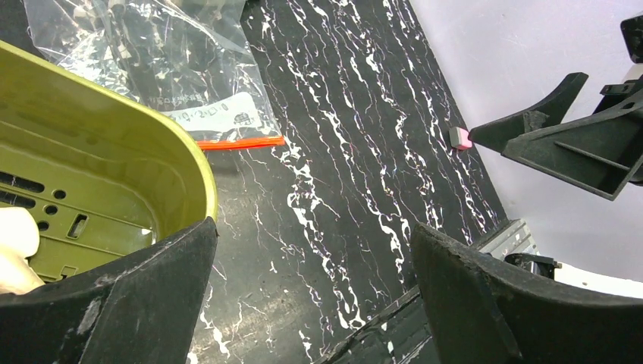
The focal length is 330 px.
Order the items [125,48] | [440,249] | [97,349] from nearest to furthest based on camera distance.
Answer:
[97,349], [440,249], [125,48]

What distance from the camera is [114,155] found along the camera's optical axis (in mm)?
289

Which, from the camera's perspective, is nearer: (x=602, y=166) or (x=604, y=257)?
(x=602, y=166)

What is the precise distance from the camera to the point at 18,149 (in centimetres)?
29.7

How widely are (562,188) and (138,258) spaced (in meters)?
0.843

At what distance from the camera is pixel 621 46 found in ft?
1.893

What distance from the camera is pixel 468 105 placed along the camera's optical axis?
81.2 cm

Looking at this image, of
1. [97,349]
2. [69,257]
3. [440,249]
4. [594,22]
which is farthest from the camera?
[594,22]

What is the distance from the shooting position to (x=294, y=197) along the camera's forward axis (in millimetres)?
469

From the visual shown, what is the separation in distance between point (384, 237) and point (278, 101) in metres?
0.277

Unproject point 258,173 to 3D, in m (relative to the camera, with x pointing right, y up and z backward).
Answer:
(-0.078, 0.016, -0.449)

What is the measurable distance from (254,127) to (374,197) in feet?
0.807

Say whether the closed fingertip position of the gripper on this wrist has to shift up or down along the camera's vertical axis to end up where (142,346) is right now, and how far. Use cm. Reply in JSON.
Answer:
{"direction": "down", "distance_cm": 2.5}

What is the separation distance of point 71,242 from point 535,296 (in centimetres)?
36.0

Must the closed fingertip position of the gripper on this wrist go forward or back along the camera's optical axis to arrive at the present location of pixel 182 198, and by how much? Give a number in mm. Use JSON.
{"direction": "forward", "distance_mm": 124}

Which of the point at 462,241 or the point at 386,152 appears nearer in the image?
the point at 386,152

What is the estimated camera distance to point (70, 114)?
243mm

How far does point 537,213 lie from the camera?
75.5 centimetres

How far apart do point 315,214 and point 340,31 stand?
14.80 inches

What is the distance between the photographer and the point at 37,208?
294 millimetres

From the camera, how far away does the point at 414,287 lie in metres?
0.543

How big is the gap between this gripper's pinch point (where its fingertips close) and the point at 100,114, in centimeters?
19.1

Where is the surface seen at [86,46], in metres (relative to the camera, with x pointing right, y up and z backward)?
(-0.266, 0.160, -0.375)

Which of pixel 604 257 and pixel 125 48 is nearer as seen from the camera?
pixel 125 48

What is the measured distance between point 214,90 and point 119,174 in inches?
7.20

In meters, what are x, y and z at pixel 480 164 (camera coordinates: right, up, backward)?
(0.387, 0.047, -0.766)

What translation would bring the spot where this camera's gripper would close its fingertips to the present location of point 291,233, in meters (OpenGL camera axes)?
(-0.031, -0.047, -0.301)
